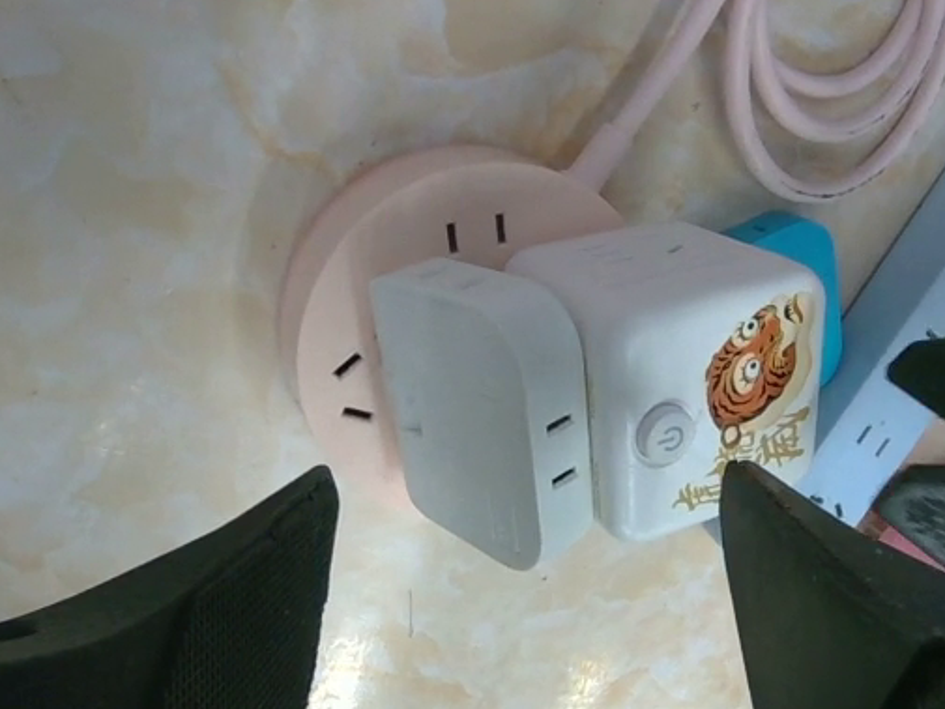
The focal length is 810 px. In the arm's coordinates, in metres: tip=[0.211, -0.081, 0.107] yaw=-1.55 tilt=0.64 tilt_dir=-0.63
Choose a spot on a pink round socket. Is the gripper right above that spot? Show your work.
Pink round socket: pixel (463, 202)
Going straight down, the gripper lands at: (499, 443)
Error right in the picture ≈ 0.011 m, after correcting for the viewing angle (in raw pixels, the point is left of the landing spot)
Error up in the picture ≈ 0.040 m
Picture right, in the arm's axes = (cos(yaw), sin(yaw)) = (cos(-1.55), sin(-1.55)) = (0.021, -1.000)
Picture up, in the arm's axes = (-sin(yaw), cos(yaw)) = (1.000, 0.021)
Move = error right · picture right + error up · picture up = 0.011 · (0.021, -1.000) + 0.040 · (1.000, 0.021) = (0.040, -0.010) m
Goal = tip + move = (0.211, -0.081) + (0.040, -0.010) = (0.251, -0.091) m
Distance to move = √(0.040² + (-0.010)²) = 0.041 m
Lined up (within 0.02 m)? 0.041 ≥ 0.02, so no
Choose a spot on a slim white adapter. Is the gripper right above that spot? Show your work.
Slim white adapter: pixel (478, 339)
Going straight down, the gripper lands at: (499, 443)
Error right in the picture ≈ -0.002 m
Error up in the picture ≈ 0.020 m
Picture right, in the arm's axes = (cos(yaw), sin(yaw)) = (cos(-1.55), sin(-1.55)) = (0.021, -1.000)
Picture up, in the arm's axes = (-sin(yaw), cos(yaw)) = (1.000, 0.021)
Move = error right · picture right + error up · picture up = -0.002 · (0.021, -1.000) + 0.020 · (1.000, 0.021) = (0.020, 0.002) m
Goal = tip + move = (0.211, -0.081) + (0.020, 0.002) = (0.231, -0.079) m
Distance to move = √(0.020² + 0.002²) = 0.02010 m
Lined up (within 0.02 m)? 0.02010 ≥ 0.02, so no
